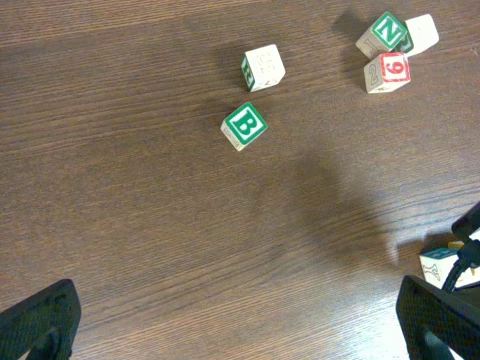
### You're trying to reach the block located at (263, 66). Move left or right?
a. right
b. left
a

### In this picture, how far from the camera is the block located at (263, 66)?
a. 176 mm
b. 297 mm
b

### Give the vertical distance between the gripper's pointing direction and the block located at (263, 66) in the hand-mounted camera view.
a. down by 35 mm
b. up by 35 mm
b

